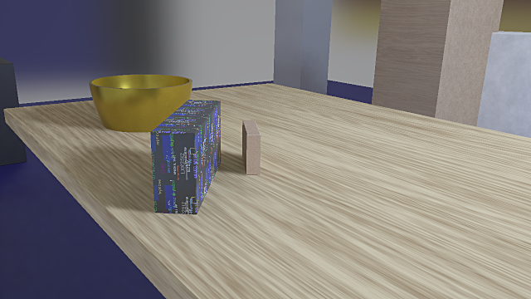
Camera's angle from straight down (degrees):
73
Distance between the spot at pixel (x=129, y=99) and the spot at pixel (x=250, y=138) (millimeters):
267
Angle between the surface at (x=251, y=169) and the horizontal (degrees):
90
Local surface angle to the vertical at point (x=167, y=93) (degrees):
6
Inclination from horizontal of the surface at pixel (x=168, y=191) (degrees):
90
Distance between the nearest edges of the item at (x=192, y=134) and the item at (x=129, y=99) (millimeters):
155
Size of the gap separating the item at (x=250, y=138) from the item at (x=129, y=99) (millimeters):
179
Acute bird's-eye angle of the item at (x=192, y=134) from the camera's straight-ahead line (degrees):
2
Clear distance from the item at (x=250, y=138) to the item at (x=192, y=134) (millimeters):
31
